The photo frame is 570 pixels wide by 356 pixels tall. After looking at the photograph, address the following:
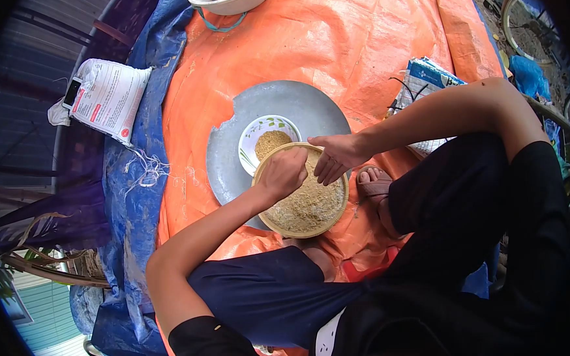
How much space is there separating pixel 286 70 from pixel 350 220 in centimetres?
56.7

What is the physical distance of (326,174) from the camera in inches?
17.46

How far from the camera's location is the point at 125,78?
24.86 inches

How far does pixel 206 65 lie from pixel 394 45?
78.7cm

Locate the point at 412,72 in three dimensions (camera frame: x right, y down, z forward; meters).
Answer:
(0.349, -0.279, 0.405)

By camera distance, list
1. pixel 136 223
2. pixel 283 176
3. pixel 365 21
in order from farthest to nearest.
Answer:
pixel 136 223 > pixel 365 21 > pixel 283 176

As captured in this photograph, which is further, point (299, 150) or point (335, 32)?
point (335, 32)

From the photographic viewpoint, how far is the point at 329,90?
616 mm

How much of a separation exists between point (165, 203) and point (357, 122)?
0.853m

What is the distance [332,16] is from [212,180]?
0.773 m

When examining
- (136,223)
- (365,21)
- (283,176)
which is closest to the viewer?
(283,176)

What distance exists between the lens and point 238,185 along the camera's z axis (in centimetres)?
68.3

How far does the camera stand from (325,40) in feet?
1.999

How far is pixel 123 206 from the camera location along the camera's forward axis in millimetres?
769

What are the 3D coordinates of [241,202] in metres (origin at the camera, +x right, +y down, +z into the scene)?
(-0.079, 0.046, 0.361)

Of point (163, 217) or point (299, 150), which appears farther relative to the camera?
point (163, 217)

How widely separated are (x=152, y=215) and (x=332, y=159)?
770 mm

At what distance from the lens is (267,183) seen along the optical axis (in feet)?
1.263

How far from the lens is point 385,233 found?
1.844 feet

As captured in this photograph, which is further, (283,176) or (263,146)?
(263,146)

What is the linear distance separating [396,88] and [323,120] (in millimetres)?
290

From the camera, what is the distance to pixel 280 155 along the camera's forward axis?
386mm

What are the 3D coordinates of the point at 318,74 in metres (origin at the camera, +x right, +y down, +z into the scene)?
(0.122, -0.365, 0.637)
